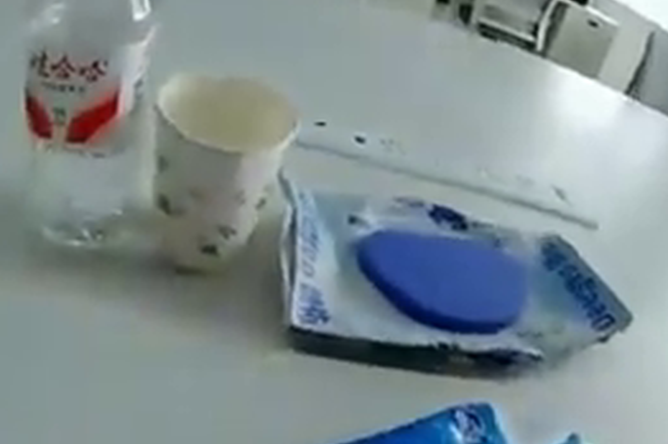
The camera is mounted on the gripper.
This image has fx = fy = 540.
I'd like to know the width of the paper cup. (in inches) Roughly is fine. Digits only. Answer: 2
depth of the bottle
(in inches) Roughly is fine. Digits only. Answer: 7
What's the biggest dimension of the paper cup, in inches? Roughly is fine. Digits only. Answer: 4
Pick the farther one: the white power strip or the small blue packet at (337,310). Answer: white power strip
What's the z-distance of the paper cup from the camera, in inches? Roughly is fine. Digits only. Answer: 11
